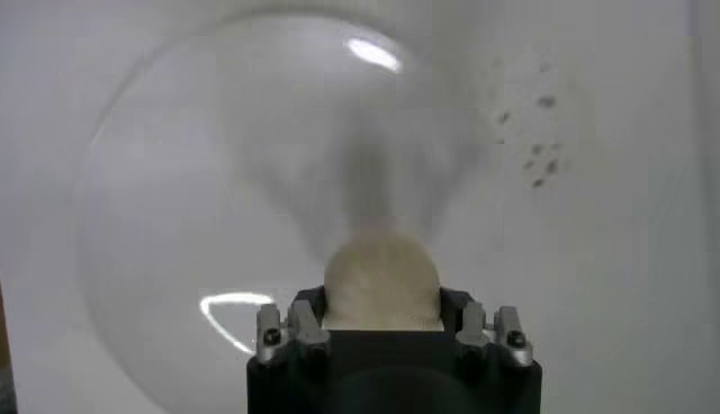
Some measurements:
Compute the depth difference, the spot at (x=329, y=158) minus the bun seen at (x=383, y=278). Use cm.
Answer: 8.5
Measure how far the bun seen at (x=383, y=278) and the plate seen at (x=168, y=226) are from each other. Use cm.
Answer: 18.0
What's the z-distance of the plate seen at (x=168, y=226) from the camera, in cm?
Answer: 28.4
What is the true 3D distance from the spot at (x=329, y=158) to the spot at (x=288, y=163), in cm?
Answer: 3.2
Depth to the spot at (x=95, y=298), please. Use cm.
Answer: 28.0
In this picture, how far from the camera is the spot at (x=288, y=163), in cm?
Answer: 29.3
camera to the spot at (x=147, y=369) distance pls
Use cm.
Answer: 28.4
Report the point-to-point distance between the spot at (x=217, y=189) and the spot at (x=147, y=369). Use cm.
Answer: 15.0
